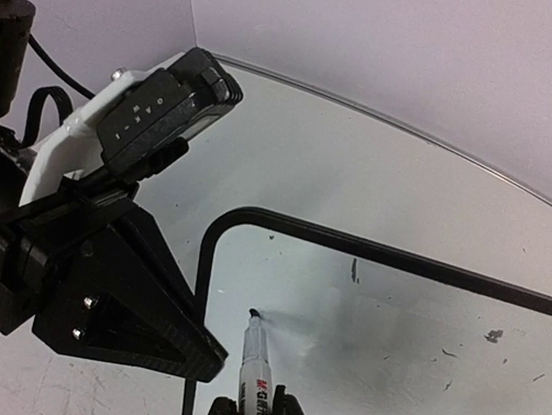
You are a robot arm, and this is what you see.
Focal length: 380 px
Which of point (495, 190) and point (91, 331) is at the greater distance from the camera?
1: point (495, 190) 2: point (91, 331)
1
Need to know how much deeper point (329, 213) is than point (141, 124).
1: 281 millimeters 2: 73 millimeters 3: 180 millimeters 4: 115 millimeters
1
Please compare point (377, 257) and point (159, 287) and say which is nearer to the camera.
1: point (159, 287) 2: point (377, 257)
2
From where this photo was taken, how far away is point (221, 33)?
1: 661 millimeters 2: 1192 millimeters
1
